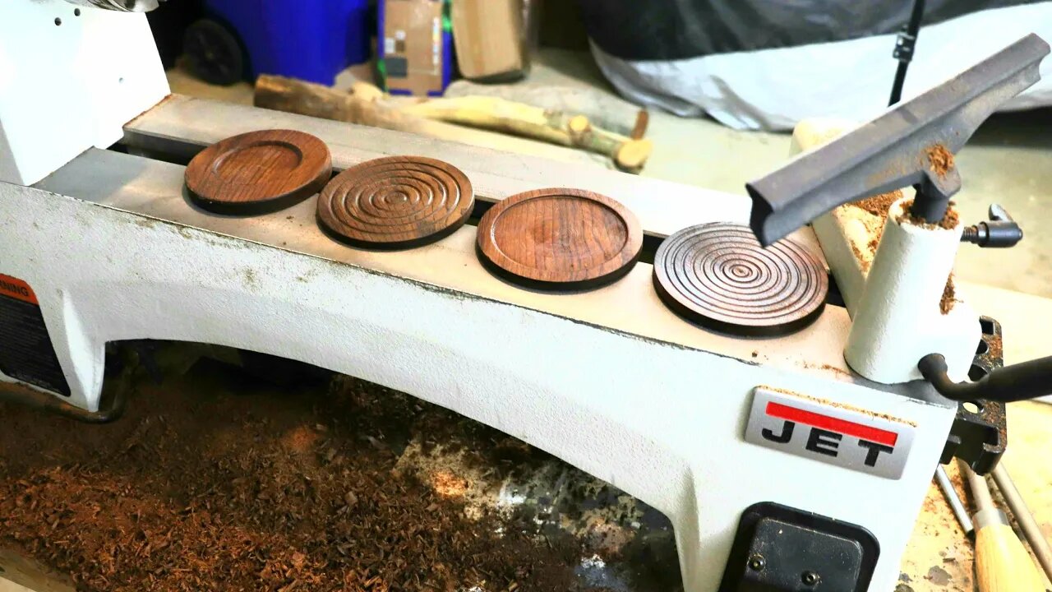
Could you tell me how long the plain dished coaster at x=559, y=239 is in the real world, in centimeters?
10.0 centimetres
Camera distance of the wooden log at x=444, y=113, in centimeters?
147.4 centimetres
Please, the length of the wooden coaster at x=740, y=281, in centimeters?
10.2 centimetres
